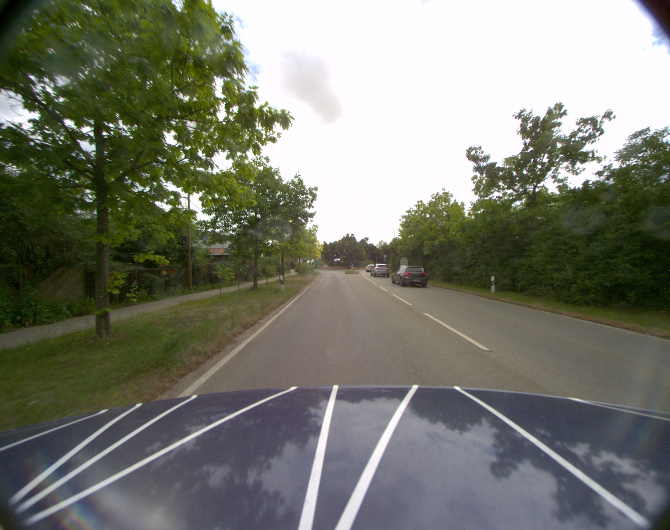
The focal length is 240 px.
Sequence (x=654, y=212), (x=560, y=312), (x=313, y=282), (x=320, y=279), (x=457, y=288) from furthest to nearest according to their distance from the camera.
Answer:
(x=320, y=279) → (x=313, y=282) → (x=457, y=288) → (x=560, y=312) → (x=654, y=212)

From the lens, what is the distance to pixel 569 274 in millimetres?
8857

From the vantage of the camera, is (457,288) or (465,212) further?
(465,212)

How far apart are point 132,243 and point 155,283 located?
20.1 feet

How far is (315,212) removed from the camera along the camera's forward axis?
14056mm

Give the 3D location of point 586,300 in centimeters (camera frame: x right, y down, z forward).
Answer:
(929, 121, 876)

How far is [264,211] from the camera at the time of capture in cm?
1115

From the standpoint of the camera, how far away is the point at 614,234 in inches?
298

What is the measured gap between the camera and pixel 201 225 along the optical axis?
1211 cm

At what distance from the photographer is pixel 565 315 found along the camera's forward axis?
26.1ft

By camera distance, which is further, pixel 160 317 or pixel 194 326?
pixel 160 317

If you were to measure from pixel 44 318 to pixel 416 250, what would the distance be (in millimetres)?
30202

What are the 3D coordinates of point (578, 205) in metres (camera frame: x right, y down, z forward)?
(9.95, -2.57, 9.68)

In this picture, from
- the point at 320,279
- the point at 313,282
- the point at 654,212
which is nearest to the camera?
the point at 654,212

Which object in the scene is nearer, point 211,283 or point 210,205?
point 210,205

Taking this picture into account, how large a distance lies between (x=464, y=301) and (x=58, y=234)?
1555cm

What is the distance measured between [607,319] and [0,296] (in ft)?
62.1

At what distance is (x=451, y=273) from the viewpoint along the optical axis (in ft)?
60.0

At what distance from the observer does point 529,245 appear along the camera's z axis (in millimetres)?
11056

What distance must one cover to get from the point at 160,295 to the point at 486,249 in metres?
18.6

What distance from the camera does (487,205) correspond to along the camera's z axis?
1200cm

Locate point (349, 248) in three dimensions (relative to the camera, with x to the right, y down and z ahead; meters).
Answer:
(3.50, -5.03, 60.69)

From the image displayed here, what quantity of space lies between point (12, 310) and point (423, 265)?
2720 centimetres
